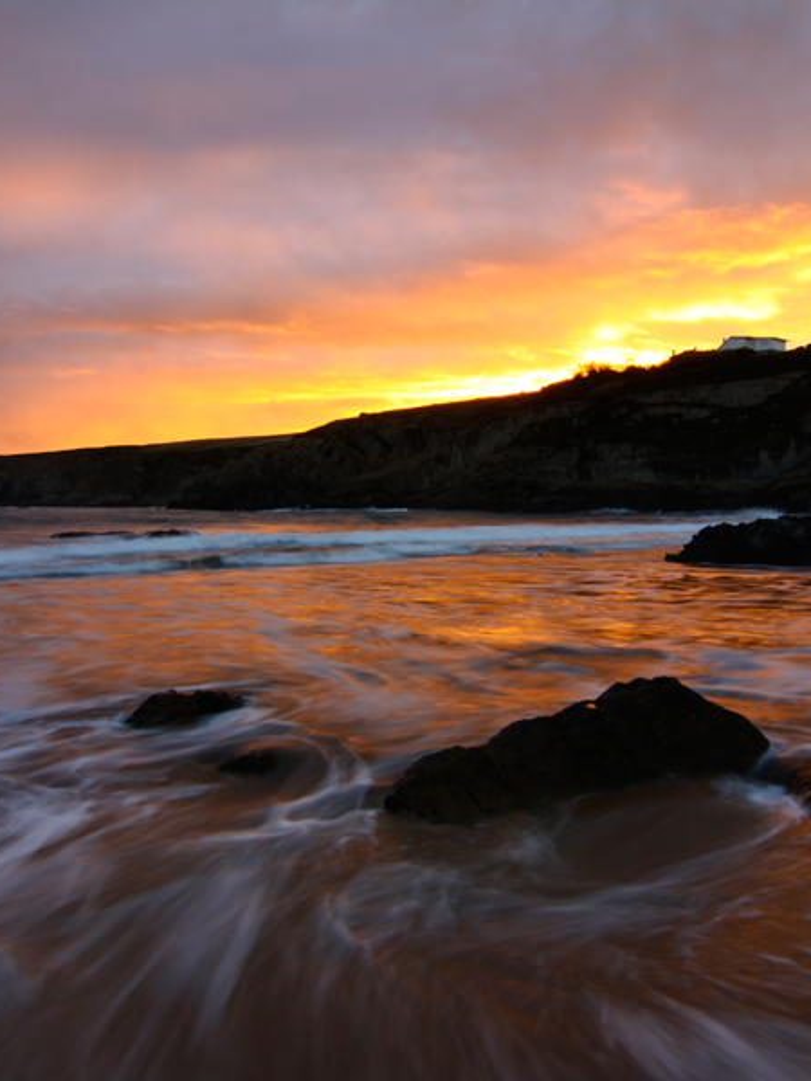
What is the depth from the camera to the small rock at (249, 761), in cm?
311.9
